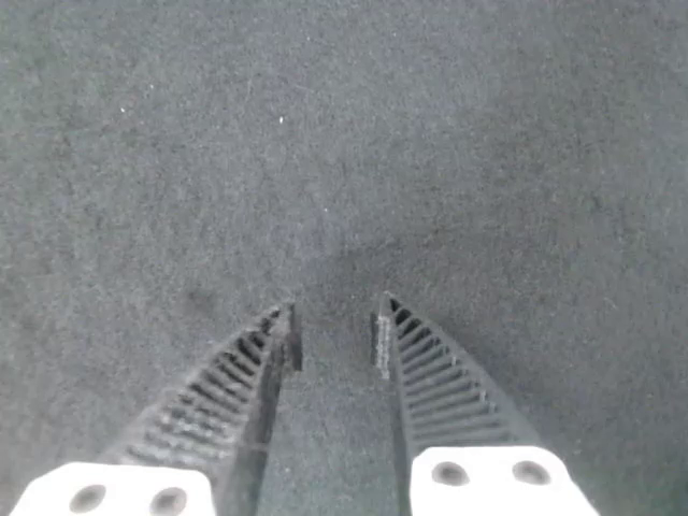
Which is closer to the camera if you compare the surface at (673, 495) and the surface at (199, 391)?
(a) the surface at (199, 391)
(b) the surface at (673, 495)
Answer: a
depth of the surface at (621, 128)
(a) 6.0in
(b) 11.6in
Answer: a
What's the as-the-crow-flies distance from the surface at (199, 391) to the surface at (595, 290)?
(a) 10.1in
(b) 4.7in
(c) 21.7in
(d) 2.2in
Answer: b
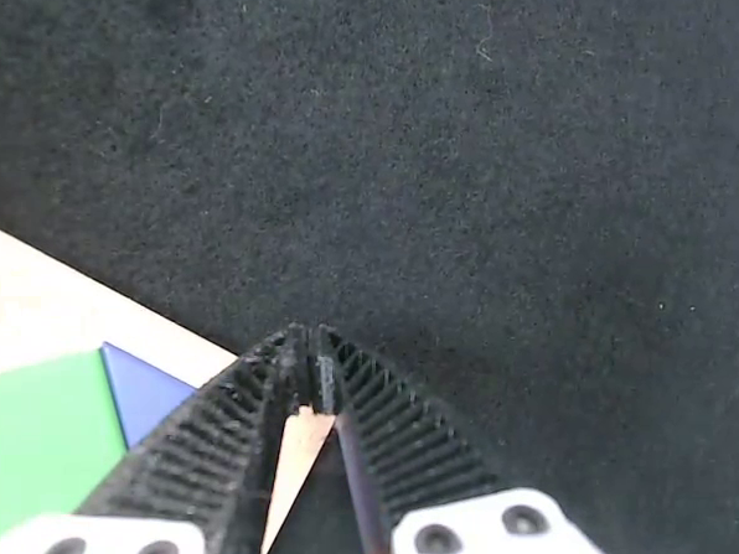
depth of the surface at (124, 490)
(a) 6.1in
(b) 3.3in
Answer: b
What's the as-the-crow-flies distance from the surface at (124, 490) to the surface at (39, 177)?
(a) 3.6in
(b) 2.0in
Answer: a
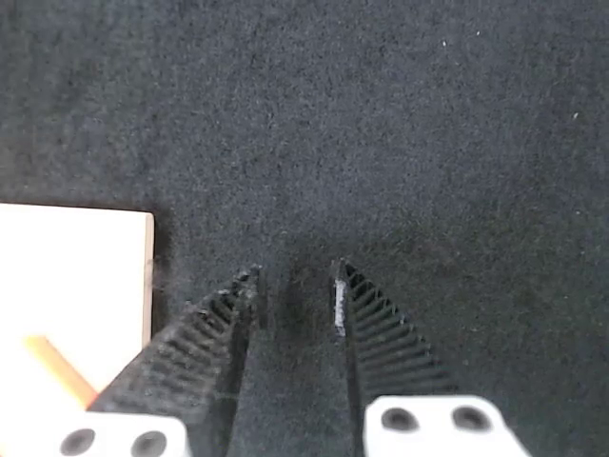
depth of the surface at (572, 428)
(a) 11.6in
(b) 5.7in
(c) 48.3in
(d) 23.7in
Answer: b
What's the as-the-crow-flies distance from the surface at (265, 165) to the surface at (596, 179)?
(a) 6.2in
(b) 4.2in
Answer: b
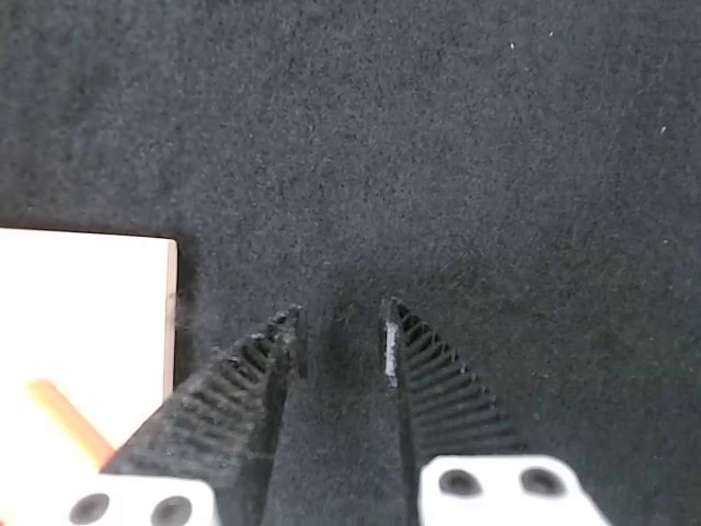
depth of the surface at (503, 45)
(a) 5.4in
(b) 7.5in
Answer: a
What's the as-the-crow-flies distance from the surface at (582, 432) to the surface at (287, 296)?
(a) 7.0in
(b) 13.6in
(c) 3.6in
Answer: c
